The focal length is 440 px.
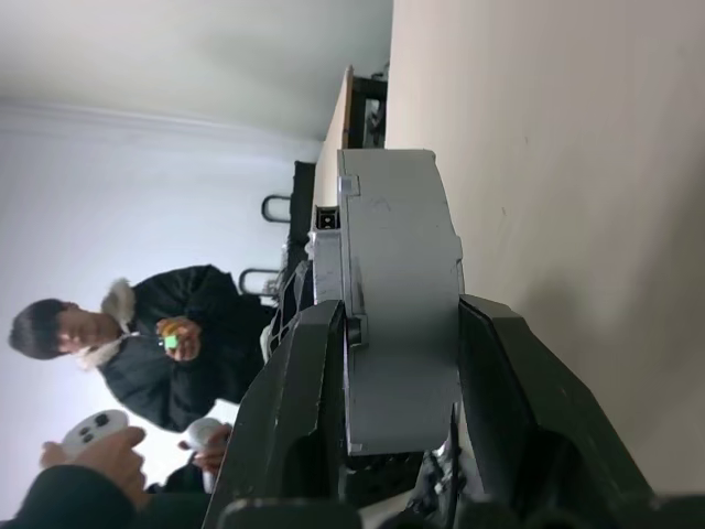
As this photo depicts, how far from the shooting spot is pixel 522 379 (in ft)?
0.221

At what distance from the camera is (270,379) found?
0.227 feet

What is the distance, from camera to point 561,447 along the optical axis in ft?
0.202

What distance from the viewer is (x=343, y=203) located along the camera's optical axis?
106 millimetres

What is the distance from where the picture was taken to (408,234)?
0.327ft

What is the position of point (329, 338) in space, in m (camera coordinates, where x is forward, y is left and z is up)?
(0.077, 0.003, -0.013)

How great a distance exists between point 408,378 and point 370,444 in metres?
0.021

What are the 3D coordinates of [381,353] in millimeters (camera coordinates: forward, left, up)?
(96, -7, -19)

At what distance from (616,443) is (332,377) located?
0.043 m

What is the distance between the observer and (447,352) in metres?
0.096

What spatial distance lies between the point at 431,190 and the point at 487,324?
4.1cm

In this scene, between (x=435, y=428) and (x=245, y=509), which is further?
(x=435, y=428)

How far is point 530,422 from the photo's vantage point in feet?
0.206

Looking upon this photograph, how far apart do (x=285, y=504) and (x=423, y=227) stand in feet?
0.220

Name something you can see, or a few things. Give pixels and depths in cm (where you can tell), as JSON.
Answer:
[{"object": "person", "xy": [166, 342]}, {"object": "housing", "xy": [401, 297], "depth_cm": 9.4}]

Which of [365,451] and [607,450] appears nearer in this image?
[607,450]

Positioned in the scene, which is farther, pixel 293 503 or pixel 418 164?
pixel 418 164

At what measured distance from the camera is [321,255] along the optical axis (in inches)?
4.36
